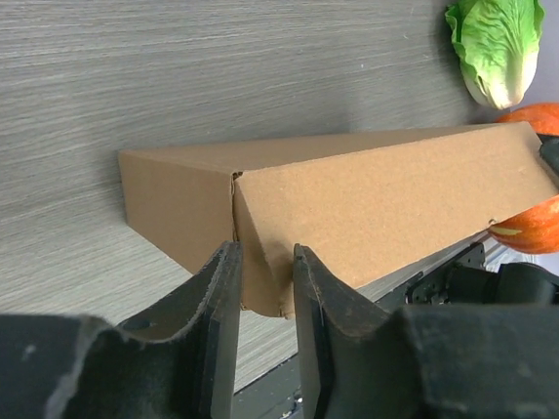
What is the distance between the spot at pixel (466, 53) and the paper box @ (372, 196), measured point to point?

0.442 m

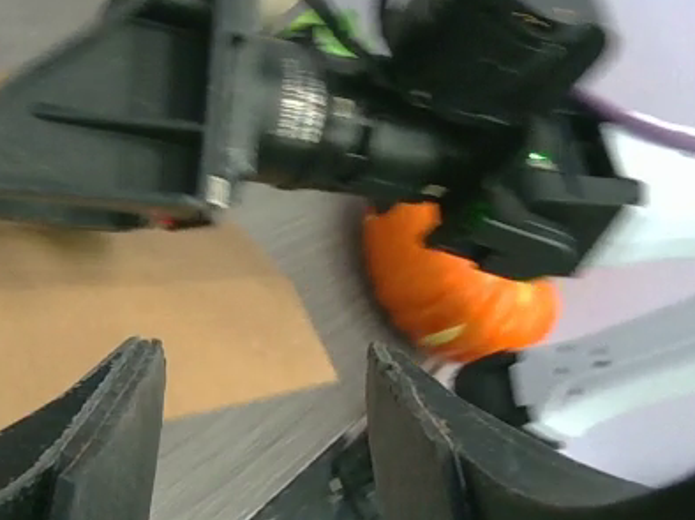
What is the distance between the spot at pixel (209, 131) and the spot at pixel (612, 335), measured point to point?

0.394 m

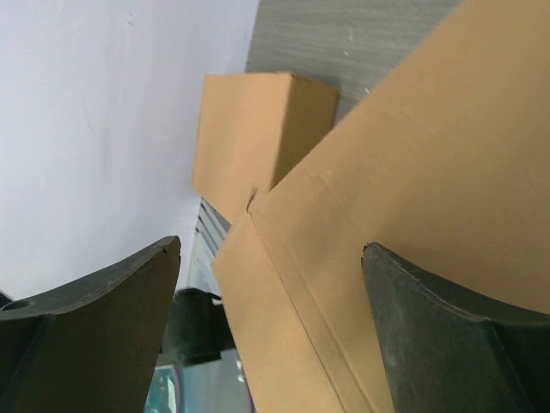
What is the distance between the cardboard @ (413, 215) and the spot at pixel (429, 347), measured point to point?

0.074 m

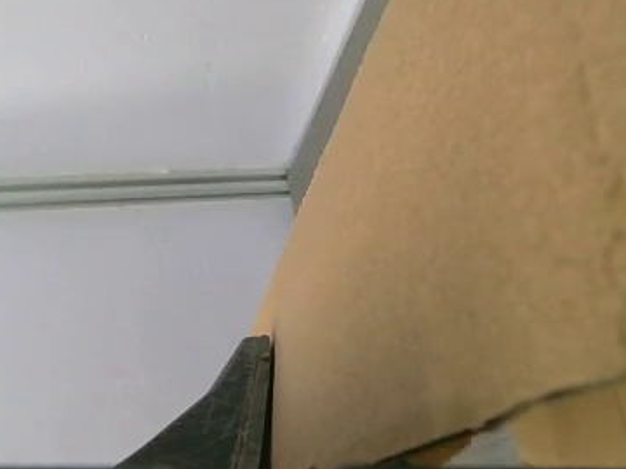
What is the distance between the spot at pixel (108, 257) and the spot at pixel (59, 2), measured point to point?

0.317 m

